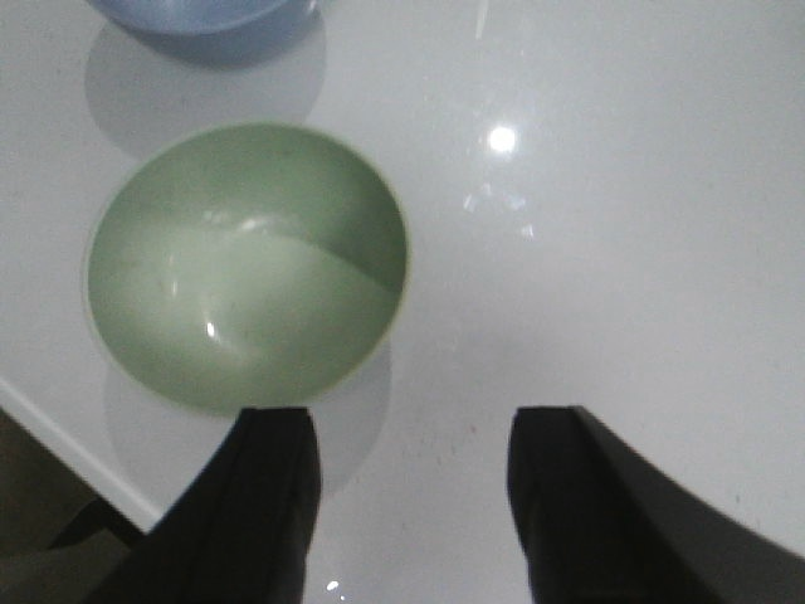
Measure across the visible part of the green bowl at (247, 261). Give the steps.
Real span ≈ 12.9 cm
Opposite edges: (87, 289), (405, 245)
Span in pixels = √((405 − 87)² + (289 − 245)²) = 321 px
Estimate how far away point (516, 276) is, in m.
0.312
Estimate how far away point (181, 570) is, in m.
0.074
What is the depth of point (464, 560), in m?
0.275
